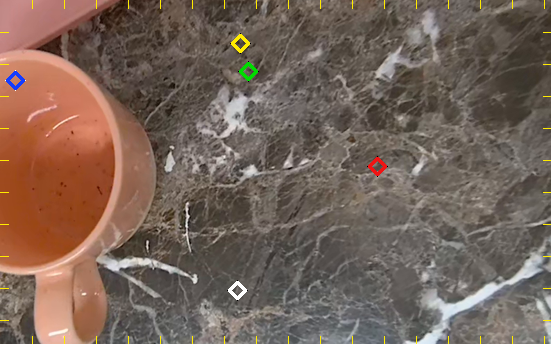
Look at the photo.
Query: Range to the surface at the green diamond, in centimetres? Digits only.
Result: 28.1
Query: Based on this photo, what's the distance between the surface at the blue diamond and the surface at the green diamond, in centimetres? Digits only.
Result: 13.3
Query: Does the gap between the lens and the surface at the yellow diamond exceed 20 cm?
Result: yes
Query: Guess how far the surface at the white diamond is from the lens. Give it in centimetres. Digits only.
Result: 27.1
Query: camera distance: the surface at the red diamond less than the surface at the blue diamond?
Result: no
